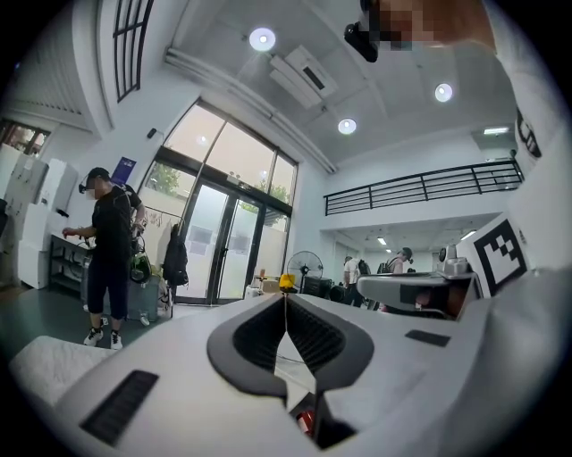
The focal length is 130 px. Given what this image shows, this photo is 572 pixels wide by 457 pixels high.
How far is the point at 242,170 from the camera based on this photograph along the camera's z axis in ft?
9.701

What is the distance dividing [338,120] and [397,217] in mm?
3254

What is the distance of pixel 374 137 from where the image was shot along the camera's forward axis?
340.6 cm

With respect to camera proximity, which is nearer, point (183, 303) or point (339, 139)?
point (183, 303)

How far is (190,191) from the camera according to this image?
217.3 centimetres

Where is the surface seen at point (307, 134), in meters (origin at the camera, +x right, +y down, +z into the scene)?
(0.786, -3.037, 3.881)

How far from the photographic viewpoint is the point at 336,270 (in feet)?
15.686

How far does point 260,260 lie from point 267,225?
869 mm

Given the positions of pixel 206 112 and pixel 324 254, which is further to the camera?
pixel 324 254

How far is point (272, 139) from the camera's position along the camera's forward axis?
11.469 feet

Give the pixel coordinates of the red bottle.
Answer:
(306,419)

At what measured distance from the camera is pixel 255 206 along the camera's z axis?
10.324ft

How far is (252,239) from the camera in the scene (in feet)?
9.933

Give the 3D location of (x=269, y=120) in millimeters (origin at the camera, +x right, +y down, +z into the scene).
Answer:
(-385, -2846, 3064)

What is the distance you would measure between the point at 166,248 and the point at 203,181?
1465 mm

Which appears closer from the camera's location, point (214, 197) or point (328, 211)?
point (214, 197)

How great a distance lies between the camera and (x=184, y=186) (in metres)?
2.114

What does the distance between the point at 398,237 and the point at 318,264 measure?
3.069m
